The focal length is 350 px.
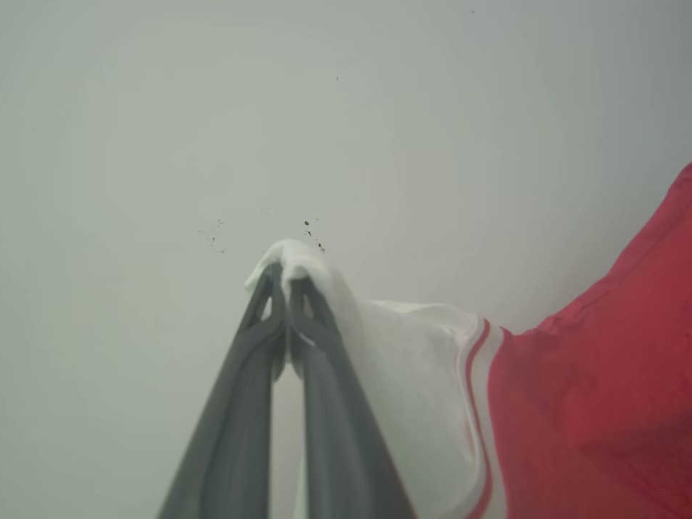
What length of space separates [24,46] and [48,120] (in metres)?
0.078

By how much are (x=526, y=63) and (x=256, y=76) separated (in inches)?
10.64

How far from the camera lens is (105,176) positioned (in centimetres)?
31.0

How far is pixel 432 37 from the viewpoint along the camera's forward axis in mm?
357

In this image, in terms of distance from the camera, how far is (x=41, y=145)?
0.297 meters

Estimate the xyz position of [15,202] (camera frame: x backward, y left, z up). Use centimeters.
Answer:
(-29.3, 31.4, 5.4)

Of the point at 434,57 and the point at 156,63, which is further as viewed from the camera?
the point at 434,57

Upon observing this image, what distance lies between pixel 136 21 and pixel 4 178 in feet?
0.653

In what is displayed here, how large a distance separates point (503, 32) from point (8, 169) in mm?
504

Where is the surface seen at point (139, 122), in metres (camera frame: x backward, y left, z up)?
(-0.315, 0.199, 0.133)

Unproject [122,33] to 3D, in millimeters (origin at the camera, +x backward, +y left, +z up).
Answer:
(-307, 216, 221)

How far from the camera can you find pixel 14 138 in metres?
0.291

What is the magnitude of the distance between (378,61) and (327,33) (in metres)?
0.058

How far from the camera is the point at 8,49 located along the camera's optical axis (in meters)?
0.287

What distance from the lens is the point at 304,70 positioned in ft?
1.127

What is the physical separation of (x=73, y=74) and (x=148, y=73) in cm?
7.2

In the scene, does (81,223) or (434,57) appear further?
(434,57)

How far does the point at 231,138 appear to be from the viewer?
33.5 cm

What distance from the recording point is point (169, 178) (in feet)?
1.064

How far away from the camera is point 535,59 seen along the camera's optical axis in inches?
14.33
